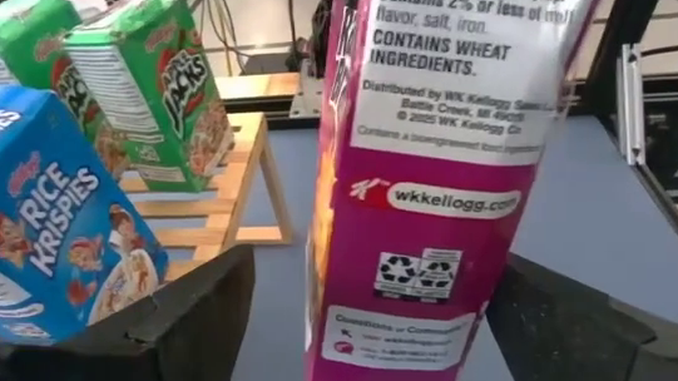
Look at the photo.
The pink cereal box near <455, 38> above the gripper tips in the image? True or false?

True.

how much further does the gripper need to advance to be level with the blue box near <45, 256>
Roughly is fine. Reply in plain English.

The approach depth from the fingertips to the blue box near <45, 256> is about 4 cm.

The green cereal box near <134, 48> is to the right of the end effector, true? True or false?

False

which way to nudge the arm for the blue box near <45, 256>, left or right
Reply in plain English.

To grasp the blue box near <45, 256>, the jaws have to slide left.

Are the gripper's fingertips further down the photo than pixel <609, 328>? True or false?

False.

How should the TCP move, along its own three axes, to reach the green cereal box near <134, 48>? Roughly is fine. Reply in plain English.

In the end effector's frame, the offset from the fingertips to the green cereal box near <134, 48> is 12 cm to the left, 5 cm up and 14 cm forward.

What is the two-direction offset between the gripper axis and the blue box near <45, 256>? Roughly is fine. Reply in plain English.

To center the blue box near <45, 256> on the tool axis, the gripper moves 12 cm to the left and 2 cm down.

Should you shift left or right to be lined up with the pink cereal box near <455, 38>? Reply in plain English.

To reach the pink cereal box near <455, 38>, the hand has to go right.

